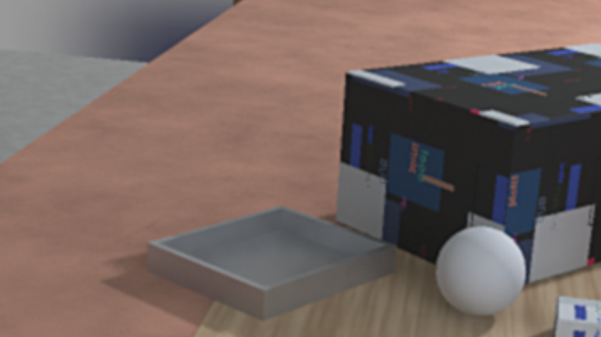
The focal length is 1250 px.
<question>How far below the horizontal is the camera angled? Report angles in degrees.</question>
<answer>16 deg</answer>
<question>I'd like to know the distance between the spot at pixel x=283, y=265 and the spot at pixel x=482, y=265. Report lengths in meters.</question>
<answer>0.114 m</answer>
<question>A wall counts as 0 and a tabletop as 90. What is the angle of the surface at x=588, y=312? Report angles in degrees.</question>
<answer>90 deg</answer>
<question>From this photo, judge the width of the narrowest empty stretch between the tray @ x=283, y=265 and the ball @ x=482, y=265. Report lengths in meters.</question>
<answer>0.039 m</answer>
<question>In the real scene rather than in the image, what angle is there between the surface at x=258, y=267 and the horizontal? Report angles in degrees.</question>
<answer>0 deg</answer>
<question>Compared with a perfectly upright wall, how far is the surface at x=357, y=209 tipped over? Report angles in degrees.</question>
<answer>0 deg</answer>
